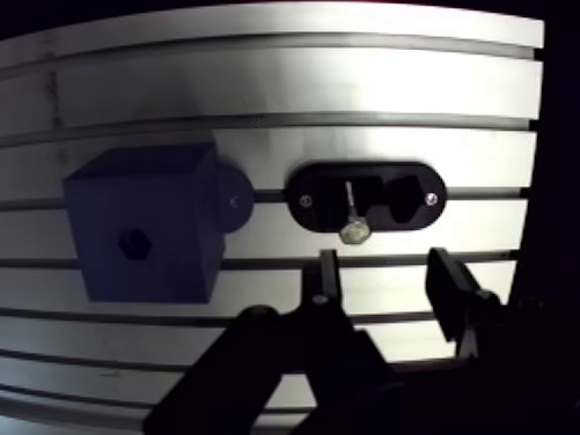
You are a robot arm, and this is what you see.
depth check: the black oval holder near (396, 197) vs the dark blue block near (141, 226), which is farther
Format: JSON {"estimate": "black oval holder"}
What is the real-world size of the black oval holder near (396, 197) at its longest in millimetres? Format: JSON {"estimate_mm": 103}
